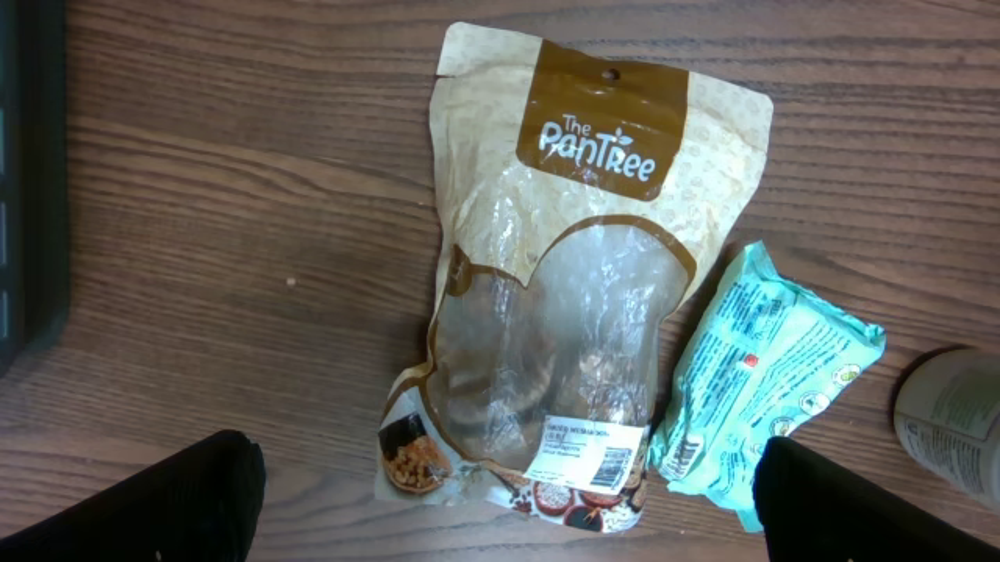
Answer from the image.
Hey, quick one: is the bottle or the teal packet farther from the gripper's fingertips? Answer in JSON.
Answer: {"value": "bottle"}
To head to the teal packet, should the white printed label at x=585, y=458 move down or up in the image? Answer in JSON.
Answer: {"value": "up"}
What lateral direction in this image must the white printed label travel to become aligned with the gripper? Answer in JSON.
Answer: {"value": "left"}
